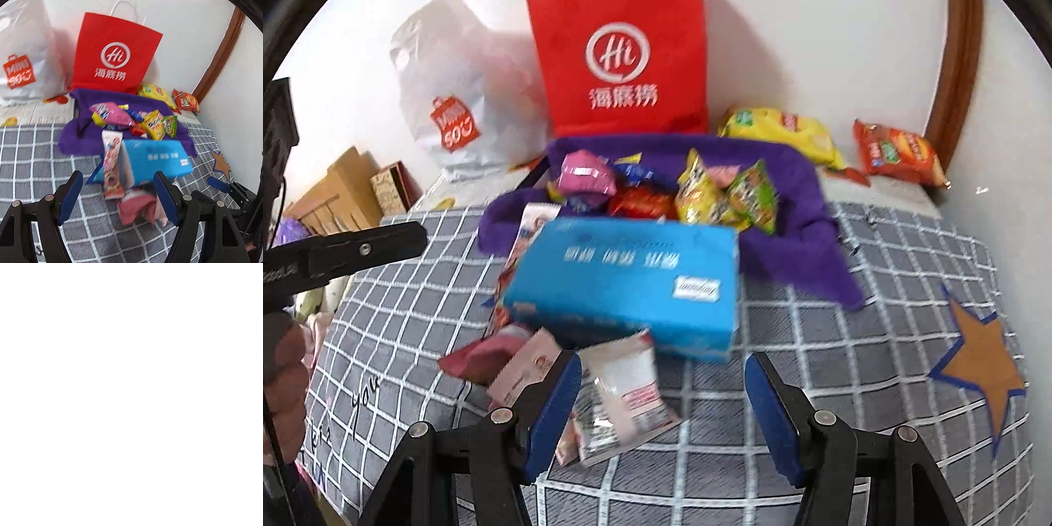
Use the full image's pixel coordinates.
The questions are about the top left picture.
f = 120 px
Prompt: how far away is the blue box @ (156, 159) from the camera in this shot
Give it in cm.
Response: Looks like 22 cm.

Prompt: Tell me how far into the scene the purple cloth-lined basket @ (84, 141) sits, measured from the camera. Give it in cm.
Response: Estimated at 22 cm.

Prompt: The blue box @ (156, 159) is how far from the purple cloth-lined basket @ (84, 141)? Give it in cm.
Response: Somewhere around 14 cm.

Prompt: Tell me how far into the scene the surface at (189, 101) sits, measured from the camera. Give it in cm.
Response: 61 cm from the camera.

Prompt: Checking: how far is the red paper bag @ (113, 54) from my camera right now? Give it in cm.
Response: 31 cm.

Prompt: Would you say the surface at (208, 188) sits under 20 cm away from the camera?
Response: Nope.

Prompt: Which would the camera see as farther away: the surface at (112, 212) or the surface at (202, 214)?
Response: the surface at (112, 212)

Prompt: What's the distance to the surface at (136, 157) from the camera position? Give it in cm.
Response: I'd estimate 21 cm.

